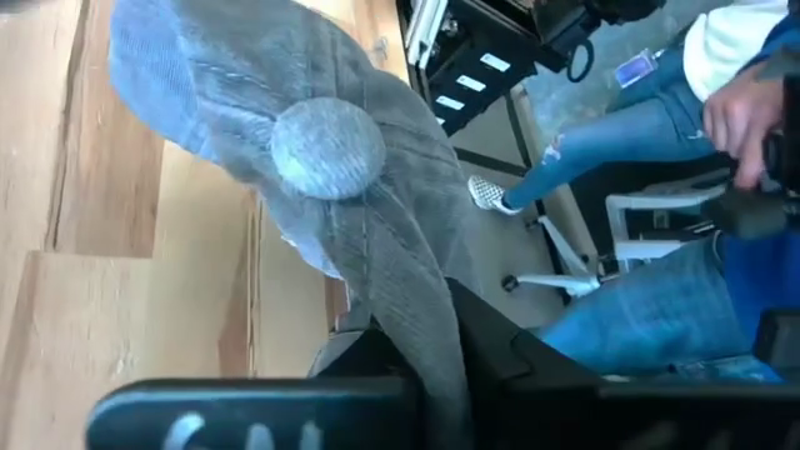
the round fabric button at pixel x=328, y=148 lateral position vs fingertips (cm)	left by 2.6
